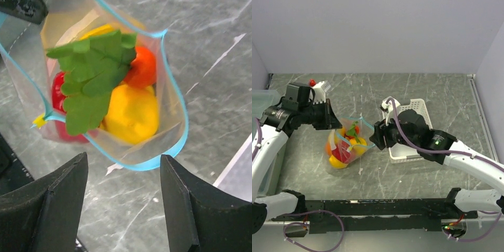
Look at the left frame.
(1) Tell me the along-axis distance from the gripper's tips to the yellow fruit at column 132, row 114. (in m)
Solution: 0.107 meters
